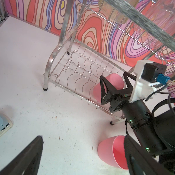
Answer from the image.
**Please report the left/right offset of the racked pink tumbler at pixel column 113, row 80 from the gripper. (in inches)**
4.0 inches to the right

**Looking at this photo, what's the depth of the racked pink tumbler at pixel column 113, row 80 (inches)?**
12.5 inches

